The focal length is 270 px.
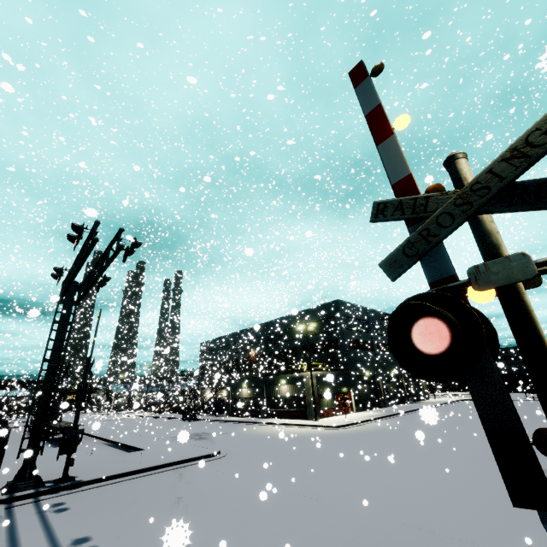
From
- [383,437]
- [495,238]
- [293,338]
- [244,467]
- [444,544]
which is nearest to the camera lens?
[495,238]

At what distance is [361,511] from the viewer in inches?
314

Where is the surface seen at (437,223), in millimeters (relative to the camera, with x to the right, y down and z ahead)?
(1566, -478, 2617)

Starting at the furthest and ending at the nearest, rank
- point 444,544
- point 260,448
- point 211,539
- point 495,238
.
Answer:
1. point 260,448
2. point 211,539
3. point 444,544
4. point 495,238

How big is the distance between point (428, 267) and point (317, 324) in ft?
133

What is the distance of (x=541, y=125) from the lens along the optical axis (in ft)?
7.20

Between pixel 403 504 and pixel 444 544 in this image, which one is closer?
pixel 444 544

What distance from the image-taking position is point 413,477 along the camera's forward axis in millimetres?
10586

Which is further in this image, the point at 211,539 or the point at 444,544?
the point at 211,539

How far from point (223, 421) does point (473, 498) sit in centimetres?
3232

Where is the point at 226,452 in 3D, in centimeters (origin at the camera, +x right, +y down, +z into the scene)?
(-292, 1101, 1681)

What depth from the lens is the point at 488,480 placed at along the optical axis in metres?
9.75

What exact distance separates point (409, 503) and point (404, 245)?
375 inches

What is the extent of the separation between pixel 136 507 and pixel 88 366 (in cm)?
684

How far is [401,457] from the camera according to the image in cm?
1348

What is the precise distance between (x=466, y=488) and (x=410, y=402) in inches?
1633

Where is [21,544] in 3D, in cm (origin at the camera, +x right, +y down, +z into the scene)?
(-670, 722, 728)

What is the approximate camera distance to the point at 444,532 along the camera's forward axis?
663 centimetres

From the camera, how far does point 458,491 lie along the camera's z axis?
29.6 feet

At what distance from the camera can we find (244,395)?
38812mm

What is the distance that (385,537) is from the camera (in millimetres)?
6562

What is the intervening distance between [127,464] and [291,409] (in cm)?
2121

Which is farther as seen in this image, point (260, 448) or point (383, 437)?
point (383, 437)
